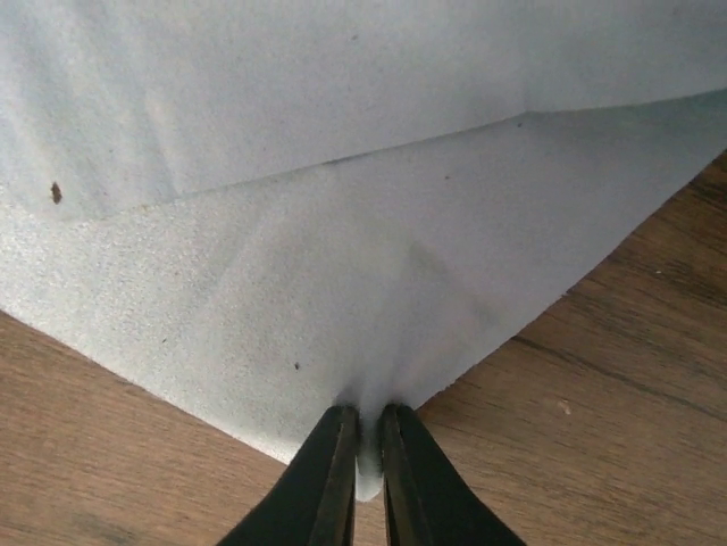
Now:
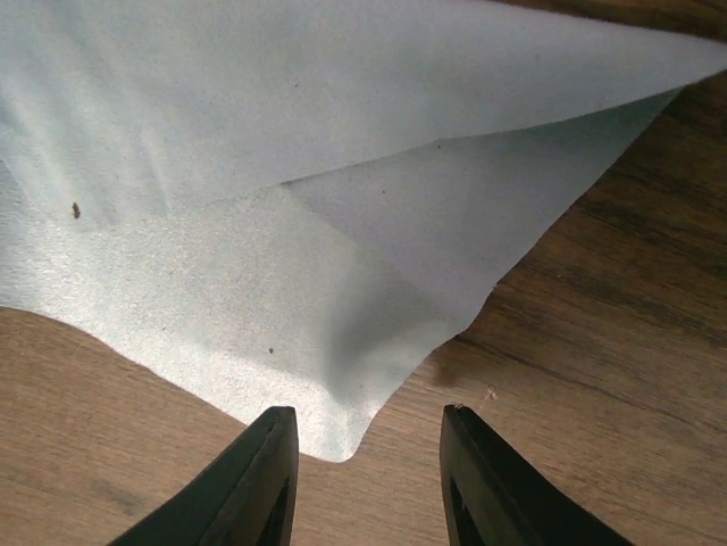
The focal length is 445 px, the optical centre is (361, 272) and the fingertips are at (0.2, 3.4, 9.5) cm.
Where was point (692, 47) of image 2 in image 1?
out of view
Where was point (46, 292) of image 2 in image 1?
[17, 292]
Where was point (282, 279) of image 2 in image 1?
[316, 281]
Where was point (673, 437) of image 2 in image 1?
out of view
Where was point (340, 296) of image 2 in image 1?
[386, 301]
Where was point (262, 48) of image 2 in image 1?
out of view
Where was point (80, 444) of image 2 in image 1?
[61, 472]
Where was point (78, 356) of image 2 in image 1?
[63, 367]
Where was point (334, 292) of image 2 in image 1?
[379, 297]
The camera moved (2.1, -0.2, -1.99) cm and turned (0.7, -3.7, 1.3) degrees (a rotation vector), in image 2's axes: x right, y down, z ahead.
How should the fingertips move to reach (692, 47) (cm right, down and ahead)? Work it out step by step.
Match in image 1: out of view, so can't triangulate
Estimated depth ≈ 7.7 cm
Right of the camera = (x - centre x) · depth / focal length = (692 - 361) · 7.7 / 445 = 5.7 cm
Down from the camera = (y - centre y) · depth / focal length = (47 - 272) · 7.7 / 445 = -3.9 cm
From the fingertips = (right, down, depth) - fingertips = (5.7, -3.9, 7.7) - (0.2, 3.4, 9.5) = (5.5, -7.3, -1.8) cm
Is that point where the fingertips would close? no
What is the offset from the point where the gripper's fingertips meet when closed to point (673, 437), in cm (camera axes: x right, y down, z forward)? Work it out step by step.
Match in image 1: out of view, so can't triangulate
Estimated depth ≈ 10.8 cm
Right of the camera = (x - centre x) · depth / focal length = (673 - 361) · 10.8 / 445 = 7.6 cm
Down from the camera = (y - centre y) · depth / focal length = (437 - 272) · 10.8 / 445 = 4.0 cm
From the fingertips = (right, down, depth) - fingertips = (7.6, 4.0, 10.8) - (0.2, 3.4, 9.5) = (7.4, 0.6, 1.3) cm
Is that point where the fingertips would close? no
